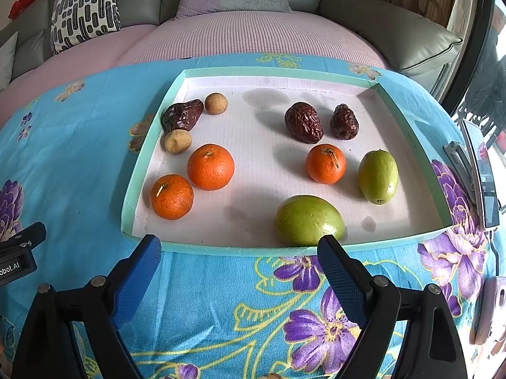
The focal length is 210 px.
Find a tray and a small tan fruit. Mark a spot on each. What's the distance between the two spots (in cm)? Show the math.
Tray: pixel (231, 219), depth ≈ 16.7 cm
Small tan fruit: pixel (178, 139), depth ≈ 19.1 cm
Offset across the image ≈ 8.6 cm
Depth offset = 19.1 − 16.7 = 2.4 cm
Straight-line distance = √(offset across the image² + depth offset²) = √(8.6² + 2.4²) = 8.9 cm
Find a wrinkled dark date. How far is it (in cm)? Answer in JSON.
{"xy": [181, 116], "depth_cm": 19.8}
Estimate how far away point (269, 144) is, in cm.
21.1
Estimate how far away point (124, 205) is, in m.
0.143
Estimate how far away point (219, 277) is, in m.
0.142
